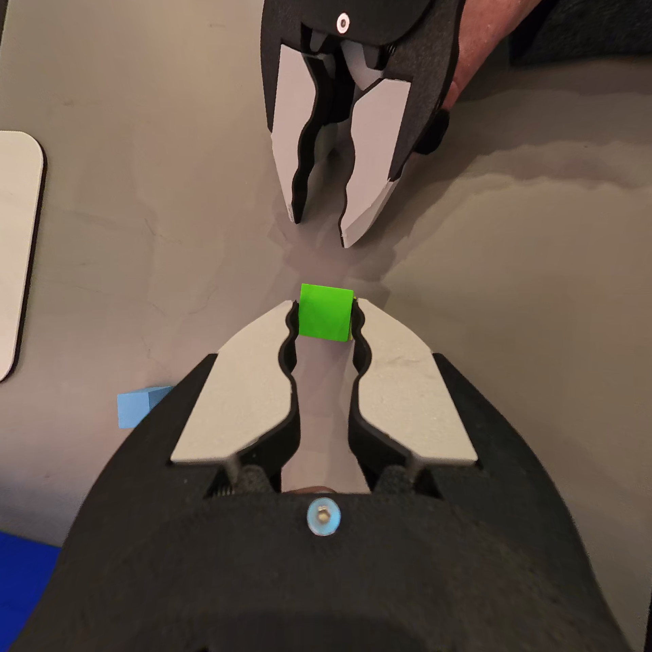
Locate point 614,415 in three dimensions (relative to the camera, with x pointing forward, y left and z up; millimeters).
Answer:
(179, -189, -59)

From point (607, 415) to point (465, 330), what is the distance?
0.104 meters

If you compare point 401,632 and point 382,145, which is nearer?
point 401,632

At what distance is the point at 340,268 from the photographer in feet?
0.679

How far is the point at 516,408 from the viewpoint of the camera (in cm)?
18.7

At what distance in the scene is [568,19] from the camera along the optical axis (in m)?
0.171

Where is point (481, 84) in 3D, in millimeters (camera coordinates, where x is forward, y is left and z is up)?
(197, -112, 174)

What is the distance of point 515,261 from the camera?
19.0cm

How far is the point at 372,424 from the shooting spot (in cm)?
6.9

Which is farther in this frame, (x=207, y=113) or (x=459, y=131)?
(x=207, y=113)

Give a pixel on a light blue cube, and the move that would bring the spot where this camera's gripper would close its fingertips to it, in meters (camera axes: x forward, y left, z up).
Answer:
(138, 405), offset (0.055, 0.136, -0.068)

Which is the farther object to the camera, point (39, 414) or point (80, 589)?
point (39, 414)

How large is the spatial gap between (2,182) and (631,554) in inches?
22.10

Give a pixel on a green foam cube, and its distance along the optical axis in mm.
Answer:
(324,313), 130 mm

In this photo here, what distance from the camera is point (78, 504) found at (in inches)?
9.02

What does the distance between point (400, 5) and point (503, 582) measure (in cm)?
17.6

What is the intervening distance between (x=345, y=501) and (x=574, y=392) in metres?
0.210

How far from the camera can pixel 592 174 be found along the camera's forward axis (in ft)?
0.608

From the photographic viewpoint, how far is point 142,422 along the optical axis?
70 mm
